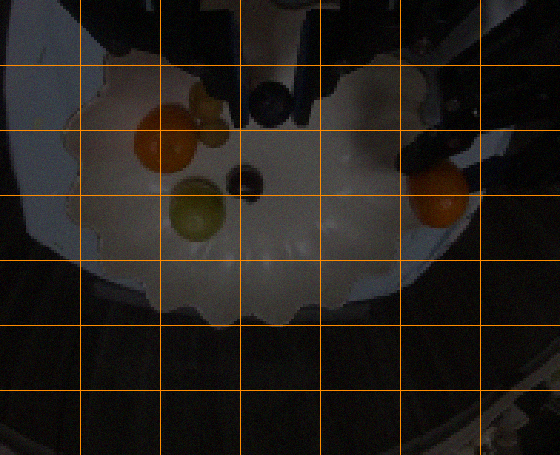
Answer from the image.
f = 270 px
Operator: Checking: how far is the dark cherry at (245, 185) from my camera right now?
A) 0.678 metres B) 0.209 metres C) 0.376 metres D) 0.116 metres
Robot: B)
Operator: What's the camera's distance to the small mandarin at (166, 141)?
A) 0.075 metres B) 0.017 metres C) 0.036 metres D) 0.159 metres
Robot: D)
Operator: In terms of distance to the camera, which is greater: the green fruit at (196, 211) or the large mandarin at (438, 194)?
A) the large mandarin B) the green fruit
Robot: B)
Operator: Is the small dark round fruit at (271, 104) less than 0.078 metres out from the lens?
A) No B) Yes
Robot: A)
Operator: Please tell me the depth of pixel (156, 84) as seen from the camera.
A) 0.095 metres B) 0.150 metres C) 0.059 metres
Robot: B)
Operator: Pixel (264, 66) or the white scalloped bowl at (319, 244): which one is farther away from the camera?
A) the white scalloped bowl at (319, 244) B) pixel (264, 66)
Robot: A)
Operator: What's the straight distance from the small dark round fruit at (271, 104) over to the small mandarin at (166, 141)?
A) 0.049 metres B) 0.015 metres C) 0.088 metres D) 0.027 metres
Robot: C)
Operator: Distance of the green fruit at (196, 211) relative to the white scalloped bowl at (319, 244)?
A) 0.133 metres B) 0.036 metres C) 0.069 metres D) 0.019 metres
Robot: A)
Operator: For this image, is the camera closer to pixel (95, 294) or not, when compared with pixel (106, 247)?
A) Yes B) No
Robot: B)
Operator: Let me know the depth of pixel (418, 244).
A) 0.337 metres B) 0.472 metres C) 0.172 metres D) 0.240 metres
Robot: A)
